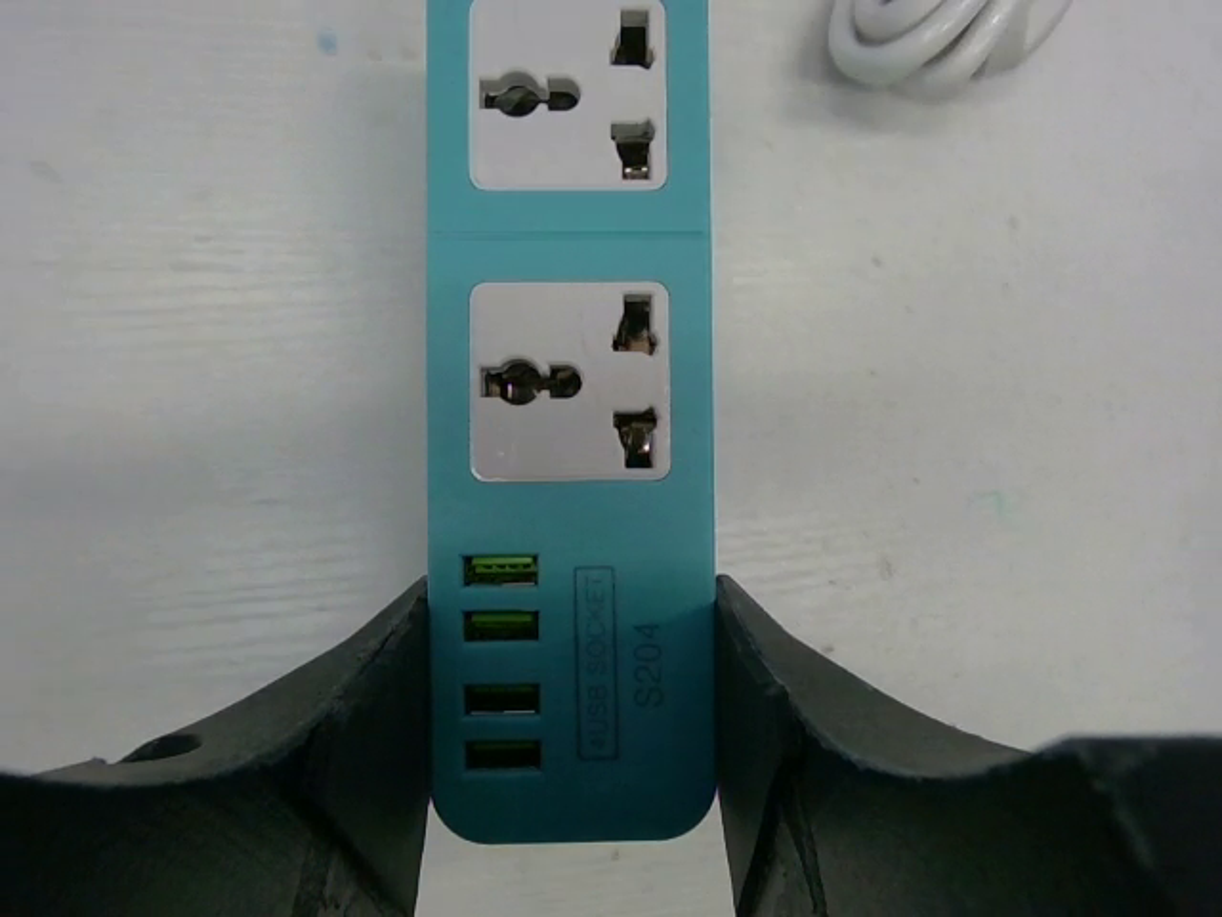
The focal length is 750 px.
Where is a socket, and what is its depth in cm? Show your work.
Position in the image: (569, 358)
Opposite edges: (472, 382), (669, 382)
Apparent size = 669 - 472 = 197 px
Physical size ≈ 3.2 cm
Depth = focal length * physical size / apparent size = 750 * 3.2 / 197 = 12.2 cm
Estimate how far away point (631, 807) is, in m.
0.12
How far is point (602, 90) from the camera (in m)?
0.12
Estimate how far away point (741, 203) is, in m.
0.20
